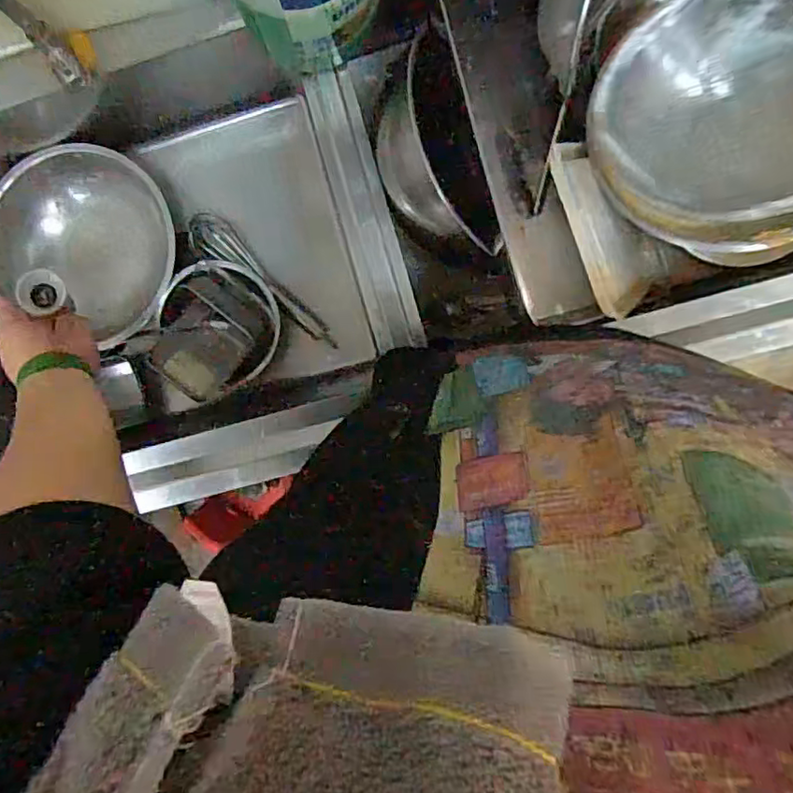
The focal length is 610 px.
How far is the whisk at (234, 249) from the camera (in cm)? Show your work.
Endpoints: (187, 231), (336, 341)
Real size: about 26.0 cm
Size in the image = sqrt((336 - 187)^2 + (341 - 231)^2) = 185 px
Distance = focal length * real size / size in the image = 610 * 26.0 / 185 = 85.7 cm
